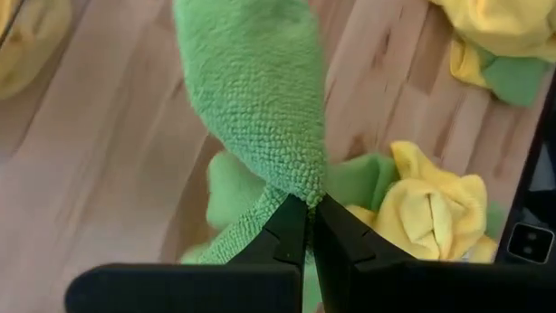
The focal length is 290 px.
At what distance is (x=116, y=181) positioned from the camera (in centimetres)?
26.0

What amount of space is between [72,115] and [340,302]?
27.0 cm

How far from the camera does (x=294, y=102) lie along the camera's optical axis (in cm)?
10.5

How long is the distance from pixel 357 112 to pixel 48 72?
0.29 metres

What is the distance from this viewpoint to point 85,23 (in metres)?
0.25

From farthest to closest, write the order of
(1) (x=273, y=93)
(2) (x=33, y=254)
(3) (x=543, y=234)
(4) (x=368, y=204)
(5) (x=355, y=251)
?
(3) (x=543, y=234)
(4) (x=368, y=204)
(2) (x=33, y=254)
(1) (x=273, y=93)
(5) (x=355, y=251)

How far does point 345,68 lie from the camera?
0.32 meters

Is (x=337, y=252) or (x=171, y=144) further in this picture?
(x=171, y=144)

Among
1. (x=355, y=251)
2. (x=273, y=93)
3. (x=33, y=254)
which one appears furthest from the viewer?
(x=33, y=254)

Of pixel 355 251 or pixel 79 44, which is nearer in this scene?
pixel 355 251

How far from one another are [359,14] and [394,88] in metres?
0.09

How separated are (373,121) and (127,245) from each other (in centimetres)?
28.0

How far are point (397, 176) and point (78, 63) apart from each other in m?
0.33

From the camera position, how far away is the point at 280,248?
65 millimetres

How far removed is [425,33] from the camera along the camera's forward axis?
34.9 centimetres

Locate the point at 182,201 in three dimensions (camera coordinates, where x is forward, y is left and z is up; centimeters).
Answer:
(27.6, 8.9, -4.2)

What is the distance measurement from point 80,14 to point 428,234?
370 millimetres

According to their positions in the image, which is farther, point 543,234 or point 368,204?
point 543,234

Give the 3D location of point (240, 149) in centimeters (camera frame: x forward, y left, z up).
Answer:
(10.6, 1.3, 0.2)

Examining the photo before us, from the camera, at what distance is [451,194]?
0.955 ft

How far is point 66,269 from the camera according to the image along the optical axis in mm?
251

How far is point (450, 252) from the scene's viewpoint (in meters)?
0.29

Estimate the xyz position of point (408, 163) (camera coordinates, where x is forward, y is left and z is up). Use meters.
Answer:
(0.313, -0.141, -0.007)
